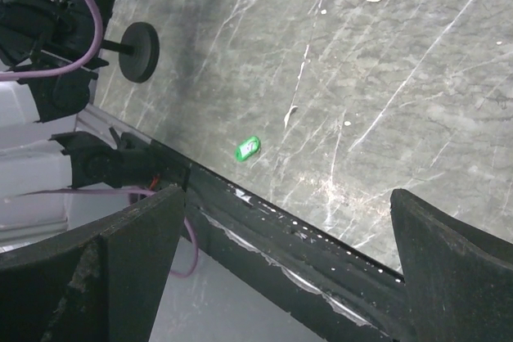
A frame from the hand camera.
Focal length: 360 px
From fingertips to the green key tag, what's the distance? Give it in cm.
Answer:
35.6
